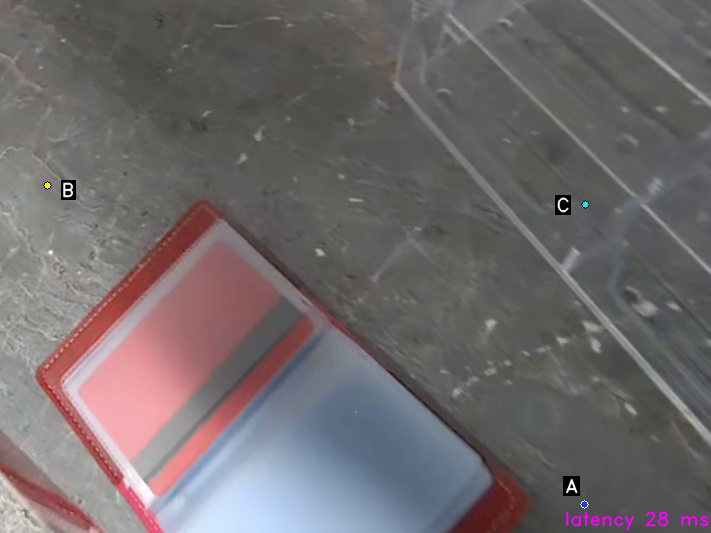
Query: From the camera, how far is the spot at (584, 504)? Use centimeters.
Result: 28 cm
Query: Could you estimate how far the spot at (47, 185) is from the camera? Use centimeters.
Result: 33 cm
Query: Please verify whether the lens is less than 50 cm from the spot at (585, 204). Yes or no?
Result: Yes
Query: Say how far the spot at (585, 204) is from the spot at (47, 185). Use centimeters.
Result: 23 cm
